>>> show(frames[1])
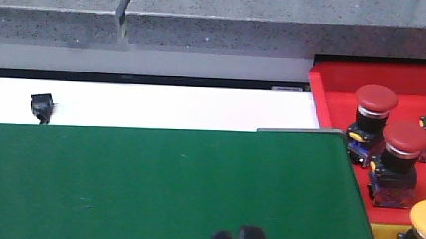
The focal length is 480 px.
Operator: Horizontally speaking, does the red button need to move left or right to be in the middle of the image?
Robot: Left.
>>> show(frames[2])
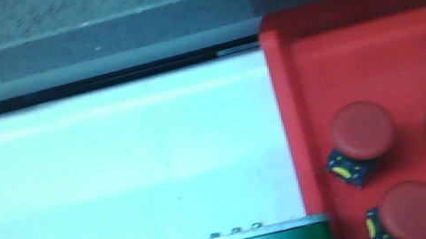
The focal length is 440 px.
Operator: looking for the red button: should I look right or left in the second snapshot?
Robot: Right.
